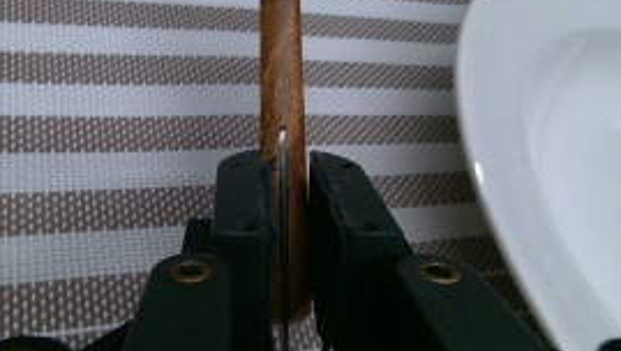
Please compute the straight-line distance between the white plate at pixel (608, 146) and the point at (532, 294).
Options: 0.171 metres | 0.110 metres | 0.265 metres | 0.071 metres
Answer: 0.110 metres
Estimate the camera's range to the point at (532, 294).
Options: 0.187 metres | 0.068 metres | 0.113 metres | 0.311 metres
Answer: 0.113 metres
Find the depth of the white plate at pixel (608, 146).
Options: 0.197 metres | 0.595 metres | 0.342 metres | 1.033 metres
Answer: 0.197 metres
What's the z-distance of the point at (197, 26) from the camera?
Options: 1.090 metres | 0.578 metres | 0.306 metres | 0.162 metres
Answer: 0.162 metres
